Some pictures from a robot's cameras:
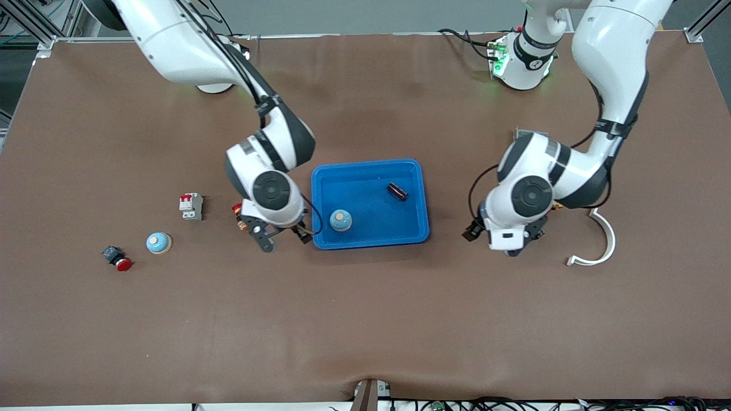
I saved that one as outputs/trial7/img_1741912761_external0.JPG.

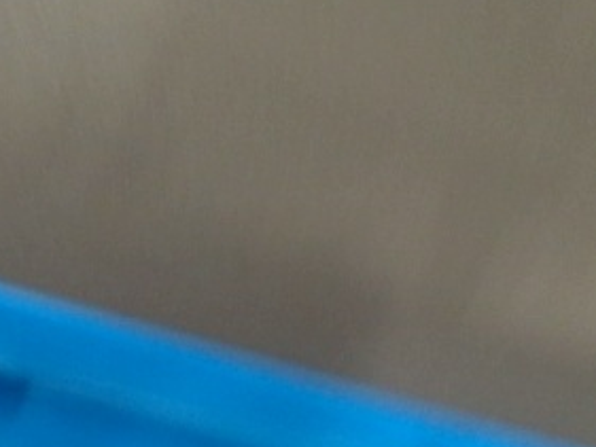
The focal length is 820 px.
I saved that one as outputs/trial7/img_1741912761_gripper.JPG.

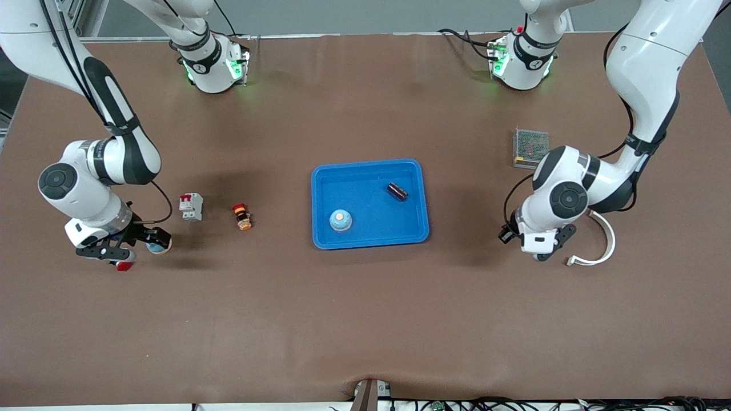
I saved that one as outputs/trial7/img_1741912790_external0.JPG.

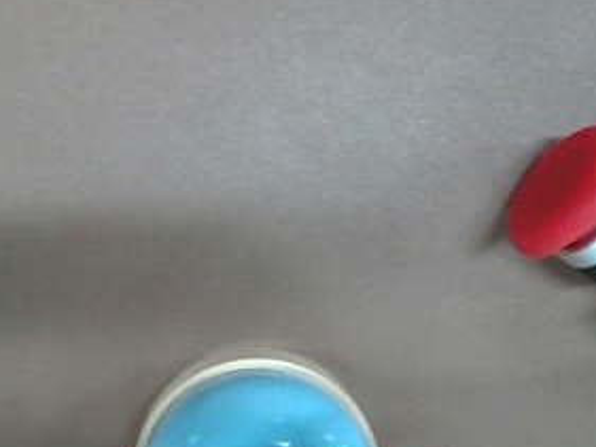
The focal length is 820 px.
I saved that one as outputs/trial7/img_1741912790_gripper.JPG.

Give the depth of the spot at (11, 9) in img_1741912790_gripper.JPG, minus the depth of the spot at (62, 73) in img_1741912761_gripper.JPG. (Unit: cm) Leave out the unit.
3.4
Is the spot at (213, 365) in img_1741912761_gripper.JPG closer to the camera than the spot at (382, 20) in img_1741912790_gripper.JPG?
Yes
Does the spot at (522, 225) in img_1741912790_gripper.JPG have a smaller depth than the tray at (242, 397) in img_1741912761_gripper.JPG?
No
